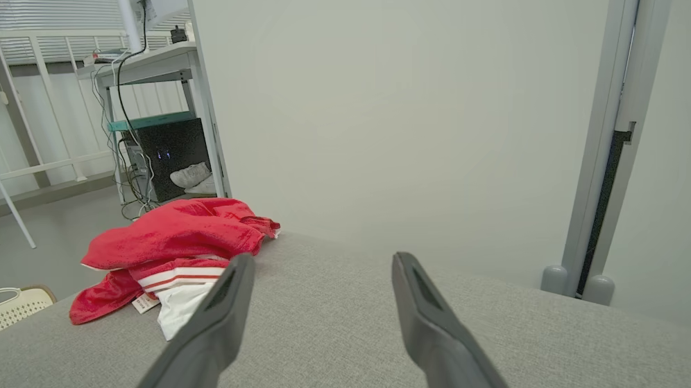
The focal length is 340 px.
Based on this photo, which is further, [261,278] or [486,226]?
[486,226]

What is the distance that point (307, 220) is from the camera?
1001 millimetres

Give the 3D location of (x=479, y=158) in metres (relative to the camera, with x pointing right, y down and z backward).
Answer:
(0.254, -0.067, -0.691)

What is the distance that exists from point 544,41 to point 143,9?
1.334 m

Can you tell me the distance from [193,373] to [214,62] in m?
1.116

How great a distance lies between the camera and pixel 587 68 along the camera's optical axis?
1.863ft

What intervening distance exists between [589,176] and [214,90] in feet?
3.213

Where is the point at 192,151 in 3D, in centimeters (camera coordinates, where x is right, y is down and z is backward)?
(-88.3, -24.7, -193.9)

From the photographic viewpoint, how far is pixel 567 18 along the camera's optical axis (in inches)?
22.32

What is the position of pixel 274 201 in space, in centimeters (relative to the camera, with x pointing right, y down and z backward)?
(-22.5, 2.3, -106.2)

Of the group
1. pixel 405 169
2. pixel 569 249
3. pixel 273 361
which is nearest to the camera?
pixel 273 361

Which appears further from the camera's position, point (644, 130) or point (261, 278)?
point (644, 130)

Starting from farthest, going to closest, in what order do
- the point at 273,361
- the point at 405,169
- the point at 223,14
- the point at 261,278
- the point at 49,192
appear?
the point at 49,192 > the point at 223,14 > the point at 405,169 > the point at 261,278 > the point at 273,361

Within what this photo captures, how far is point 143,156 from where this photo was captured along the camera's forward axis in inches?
65.92

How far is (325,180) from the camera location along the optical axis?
36.31 inches

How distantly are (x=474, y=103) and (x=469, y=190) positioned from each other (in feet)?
0.547

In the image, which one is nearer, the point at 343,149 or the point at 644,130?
the point at 644,130

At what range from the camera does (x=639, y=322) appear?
330 mm

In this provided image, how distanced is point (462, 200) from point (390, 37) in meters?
0.359

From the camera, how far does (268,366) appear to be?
268 mm

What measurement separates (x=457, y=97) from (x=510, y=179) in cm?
18.3

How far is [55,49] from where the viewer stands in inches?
96.92

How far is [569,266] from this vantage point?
2.136 ft
